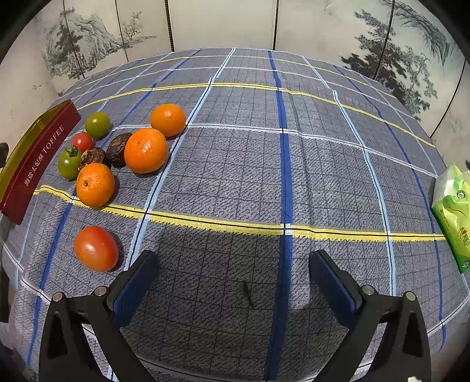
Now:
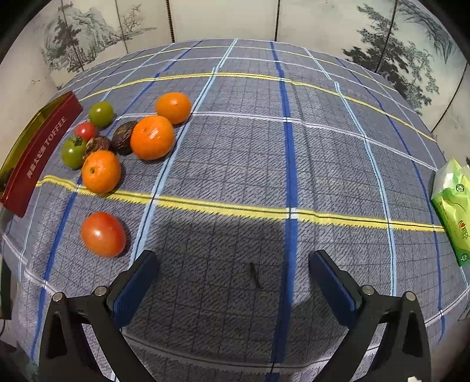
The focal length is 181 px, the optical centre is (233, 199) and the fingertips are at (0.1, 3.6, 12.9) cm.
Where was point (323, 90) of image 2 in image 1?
[320, 99]
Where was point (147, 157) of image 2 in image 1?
[140, 171]
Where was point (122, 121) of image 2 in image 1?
[117, 132]
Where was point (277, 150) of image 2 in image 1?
[272, 162]
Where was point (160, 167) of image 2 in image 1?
[153, 181]
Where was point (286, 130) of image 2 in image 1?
[282, 142]
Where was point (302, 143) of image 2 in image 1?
[298, 155]
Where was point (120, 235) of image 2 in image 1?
[112, 249]
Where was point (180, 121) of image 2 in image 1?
[174, 133]
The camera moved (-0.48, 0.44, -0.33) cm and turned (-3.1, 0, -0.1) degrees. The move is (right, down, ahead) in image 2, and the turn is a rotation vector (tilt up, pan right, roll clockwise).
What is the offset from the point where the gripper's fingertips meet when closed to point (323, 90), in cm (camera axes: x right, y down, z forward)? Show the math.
Match in image 1: (320, 99)
Lens distortion: too large to triangulate
Depth by eye ≈ 21.9 cm
Right of the camera ≈ 14.0 cm
Down from the camera ≈ -17.1 cm
From the fingertips = (right, down, depth) − fingertips = (14.0, -17.1, 21.9) − (0.1, 3.6, 12.9) = (13.9, -20.7, 9.0) cm
Is that point where the fingertips would close? no
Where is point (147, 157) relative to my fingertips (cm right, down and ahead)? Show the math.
Match in image 1: (140, 171)
Lens distortion: too large to triangulate
Depth by eye ≈ 13.7 cm
Right of the camera ≈ -7.3 cm
Down from the camera ≈ -3.6 cm
From the fingertips = (right, down, depth) − fingertips = (-7.3, -3.6, 13.7) − (0.1, 3.6, 12.9) = (-7.4, -7.2, 0.8) cm
Is that point where the fingertips would close? no
